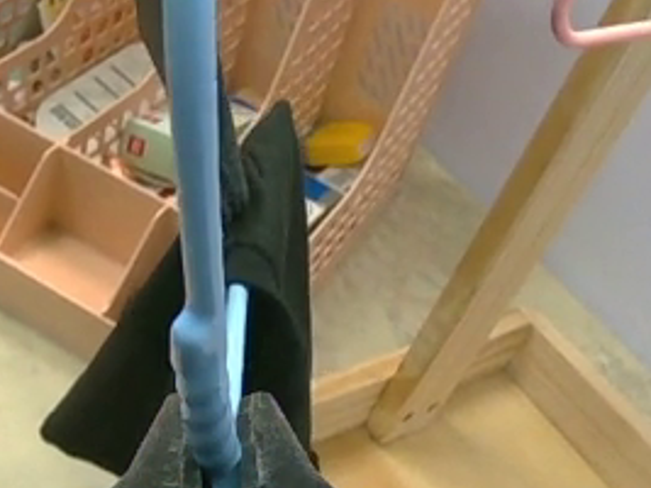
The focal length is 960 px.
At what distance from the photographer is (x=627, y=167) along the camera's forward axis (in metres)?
0.709

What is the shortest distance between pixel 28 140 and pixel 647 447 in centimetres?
41.7

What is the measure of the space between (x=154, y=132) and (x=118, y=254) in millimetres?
94

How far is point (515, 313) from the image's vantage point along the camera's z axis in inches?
25.09

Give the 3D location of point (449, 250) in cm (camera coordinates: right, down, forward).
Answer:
(9.4, 0.6, 75.7)

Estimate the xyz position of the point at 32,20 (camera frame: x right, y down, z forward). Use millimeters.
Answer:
(-231, -175, 747)

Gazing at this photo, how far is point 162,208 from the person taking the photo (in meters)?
0.557

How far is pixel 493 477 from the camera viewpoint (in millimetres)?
590

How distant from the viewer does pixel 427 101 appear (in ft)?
2.348

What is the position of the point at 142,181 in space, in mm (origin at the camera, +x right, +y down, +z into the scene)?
(-126, -42, 653)

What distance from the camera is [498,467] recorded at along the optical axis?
23.45 inches

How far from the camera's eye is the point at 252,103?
0.776 meters

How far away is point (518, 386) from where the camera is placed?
0.651 m

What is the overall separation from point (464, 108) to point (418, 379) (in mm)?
333

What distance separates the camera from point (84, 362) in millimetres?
567

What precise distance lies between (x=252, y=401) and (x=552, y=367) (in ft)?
1.705
